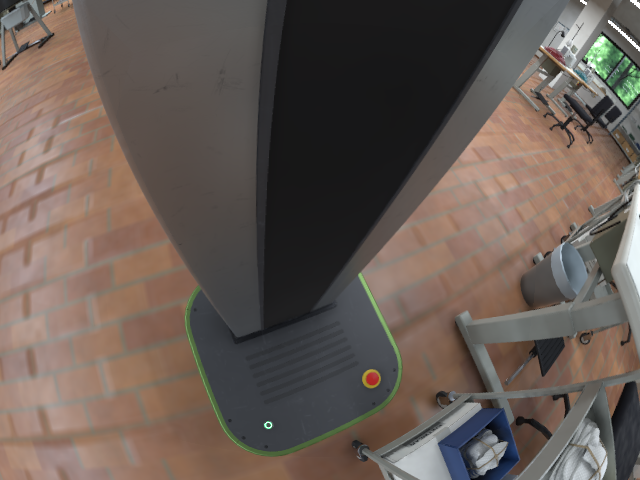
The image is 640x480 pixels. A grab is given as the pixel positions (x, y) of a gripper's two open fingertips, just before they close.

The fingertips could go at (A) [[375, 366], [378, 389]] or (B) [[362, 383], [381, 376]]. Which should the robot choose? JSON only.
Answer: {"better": "B", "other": "slips"}

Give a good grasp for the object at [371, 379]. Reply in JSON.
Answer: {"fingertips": [[357, 383], [386, 374]]}

